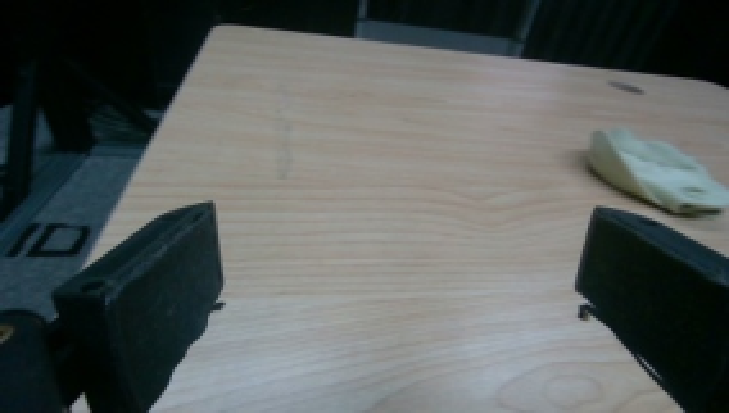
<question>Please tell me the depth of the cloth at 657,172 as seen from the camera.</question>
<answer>about 27.9 centimeters</answer>
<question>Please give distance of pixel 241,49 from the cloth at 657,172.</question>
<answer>about 40.9 centimeters</answer>
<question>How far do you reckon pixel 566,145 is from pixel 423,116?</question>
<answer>about 12.8 centimeters</answer>
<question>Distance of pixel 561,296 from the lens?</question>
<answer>about 17.8 centimeters</answer>
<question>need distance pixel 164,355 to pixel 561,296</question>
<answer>about 17.3 centimeters</answer>
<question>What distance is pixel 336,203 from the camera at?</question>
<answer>about 21.1 centimeters</answer>
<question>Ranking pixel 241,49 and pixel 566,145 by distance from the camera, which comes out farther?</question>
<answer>pixel 241,49</answer>
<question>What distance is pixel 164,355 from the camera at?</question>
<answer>about 6.5 centimeters</answer>
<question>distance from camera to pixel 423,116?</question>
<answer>about 33.2 centimeters</answer>
